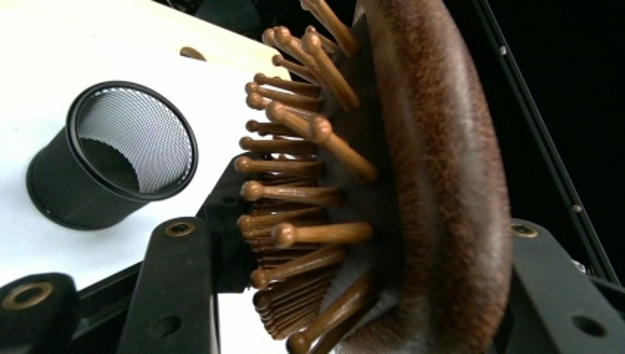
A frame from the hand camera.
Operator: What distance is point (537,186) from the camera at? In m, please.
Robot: 1.176 m
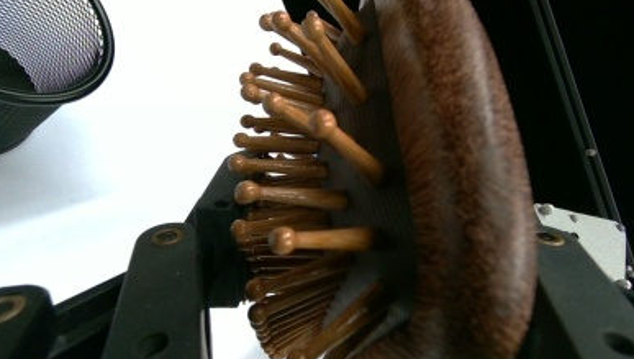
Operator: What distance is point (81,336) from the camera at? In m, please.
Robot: 0.066 m
